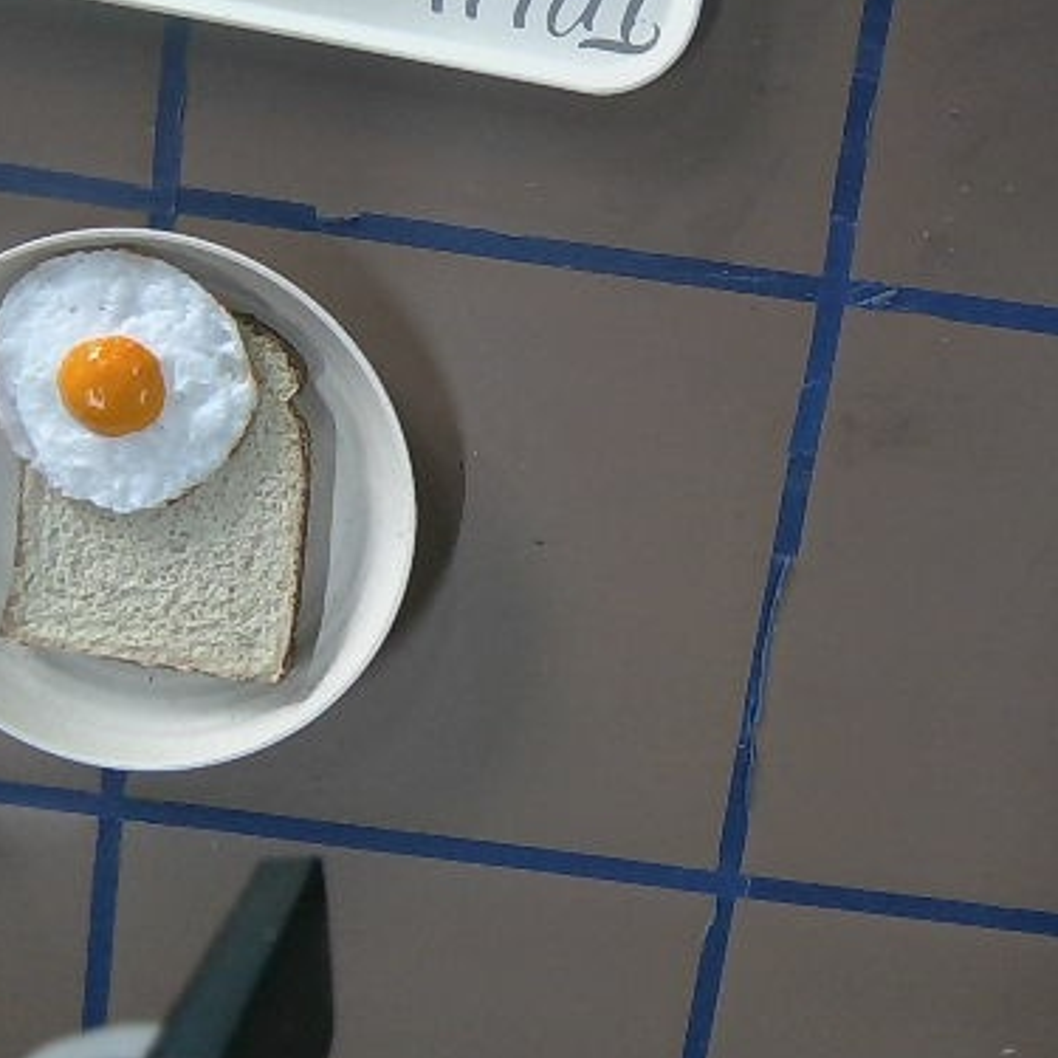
I need the width of the egg. A rough figure will do. Write numbers in words.
=> Ninety-four millimetres
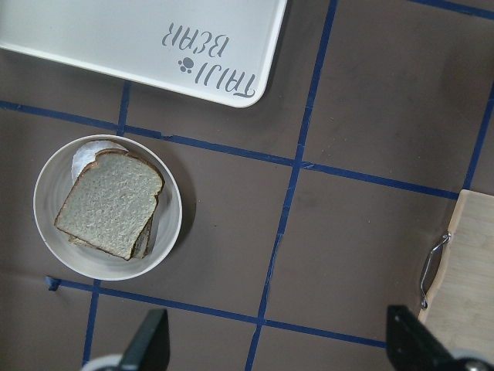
I need the width of the plate at 93,263. A rough figure will do. Write numbers in words.
=> Two hundred millimetres
